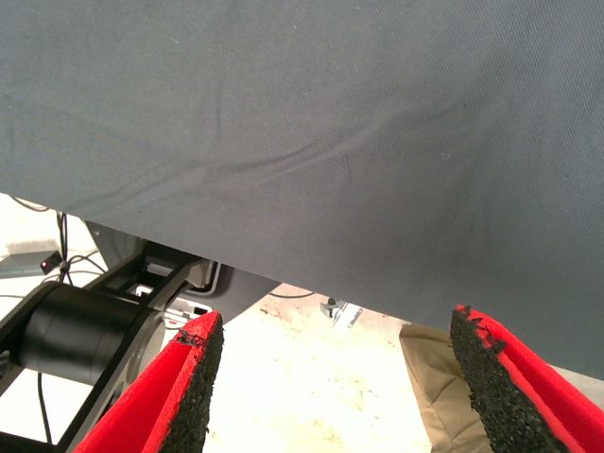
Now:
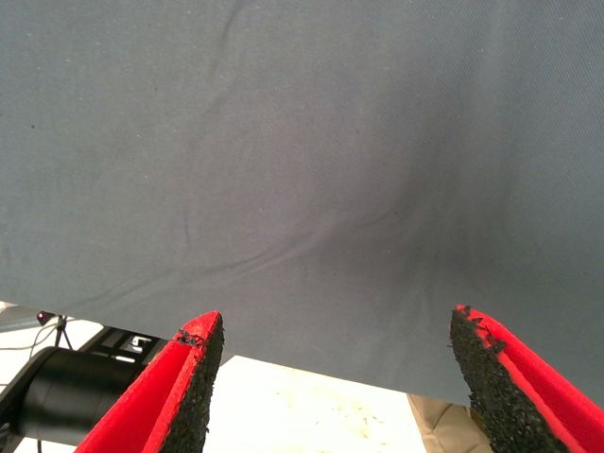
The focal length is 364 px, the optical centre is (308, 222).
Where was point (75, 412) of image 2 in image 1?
[76, 347]
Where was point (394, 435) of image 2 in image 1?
[388, 410]
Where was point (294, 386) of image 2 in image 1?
[292, 355]
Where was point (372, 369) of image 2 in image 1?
[410, 299]
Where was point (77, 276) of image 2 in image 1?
[89, 167]
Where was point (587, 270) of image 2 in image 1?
out of view
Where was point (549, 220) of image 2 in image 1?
out of view
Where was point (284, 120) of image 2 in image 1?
out of view
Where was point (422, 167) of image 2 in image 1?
[503, 48]
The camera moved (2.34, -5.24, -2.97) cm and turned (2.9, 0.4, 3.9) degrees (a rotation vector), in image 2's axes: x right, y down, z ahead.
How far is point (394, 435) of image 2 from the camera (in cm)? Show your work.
Match in image 1: (388, 410)
Lens distortion: small
Without the rotation = (388, 410) rotated by (-2.9, -0.4, -3.9) degrees = (401, 428)
Disparity in x = 401 - 394 = 7 px, too small to triangulate
Estimated depth ~ 161.4 cm
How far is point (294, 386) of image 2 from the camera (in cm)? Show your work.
Match in image 1: (292, 355)
Lens distortion: small
Without the rotation = (292, 355) rotated by (-2.9, -0.4, -3.9) degrees = (299, 377)
Disparity in y = 377 - 386 = -9 px, too small to triangulate
Estimated depth ~ 153.4 cm
